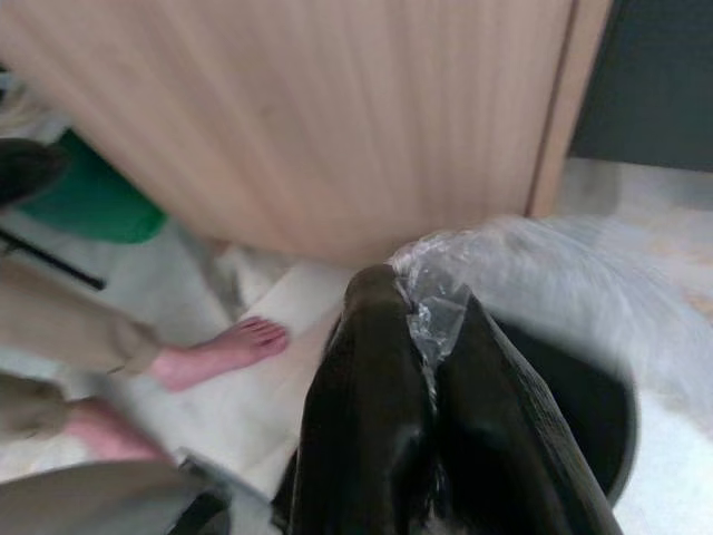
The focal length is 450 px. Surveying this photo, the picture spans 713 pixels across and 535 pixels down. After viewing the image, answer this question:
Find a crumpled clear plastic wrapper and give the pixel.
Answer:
(525, 279)

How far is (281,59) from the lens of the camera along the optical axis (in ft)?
1.047

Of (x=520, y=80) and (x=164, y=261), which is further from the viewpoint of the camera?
(x=164, y=261)

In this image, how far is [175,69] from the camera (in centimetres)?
36.5

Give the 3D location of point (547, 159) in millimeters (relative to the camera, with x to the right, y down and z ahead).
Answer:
(143, -75, 335)

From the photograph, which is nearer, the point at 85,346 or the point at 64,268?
the point at 85,346

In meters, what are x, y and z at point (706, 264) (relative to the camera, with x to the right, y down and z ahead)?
(0.520, 0.006, 0.664)

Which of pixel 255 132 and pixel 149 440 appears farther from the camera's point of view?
pixel 149 440

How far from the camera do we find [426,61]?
28.2 centimetres

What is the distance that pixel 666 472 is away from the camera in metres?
0.575

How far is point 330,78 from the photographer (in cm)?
32.3

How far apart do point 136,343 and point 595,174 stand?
82.0 centimetres

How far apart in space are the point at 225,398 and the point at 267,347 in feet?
0.357

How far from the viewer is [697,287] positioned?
0.644 metres

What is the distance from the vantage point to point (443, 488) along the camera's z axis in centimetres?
6.3

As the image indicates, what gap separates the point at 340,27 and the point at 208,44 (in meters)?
0.109

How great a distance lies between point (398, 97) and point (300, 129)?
0.365ft

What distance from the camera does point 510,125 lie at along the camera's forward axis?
1.028ft
